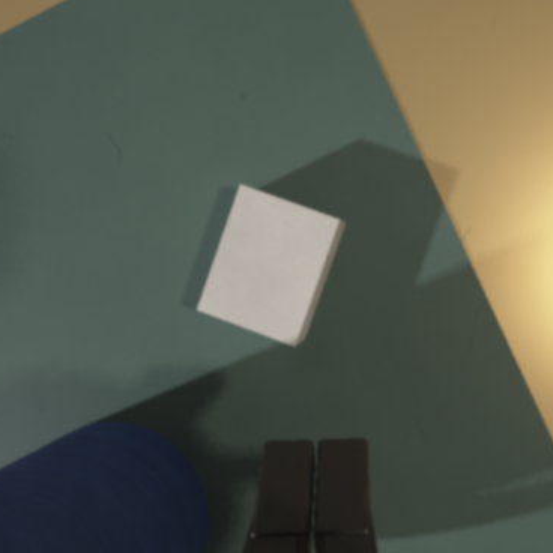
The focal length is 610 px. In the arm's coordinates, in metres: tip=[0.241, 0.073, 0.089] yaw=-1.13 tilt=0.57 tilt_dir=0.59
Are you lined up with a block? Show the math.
Block: at (271, 266)
Where the gripper would land: (355, 371)
Gap right in the picture: about -0.026 m
Gap up in the picture: about 0.040 m
Picture right, in the arm's axes = (cos(yaw), sin(yaw)) = (cos(-1.13), sin(-1.13)) = (0.427, -0.904)
Picture up, in the arm's axes = (-sin(yaw), cos(yaw)) = (0.904, 0.427)
Move = gap right * picture right + gap up * picture up = -0.026 * (0.427, -0.904) + 0.040 * (0.904, 0.427) = (0.025, 0.041) m
Target = tip + move = (0.241, 0.073) + (0.025, 0.041) = (0.266, 0.114) m
Distance to move = sqrt(0.025^2 + 0.041^2) = 0.048 m
Lined up (within 0.02 m)? 0.048 >= 0.02, so no
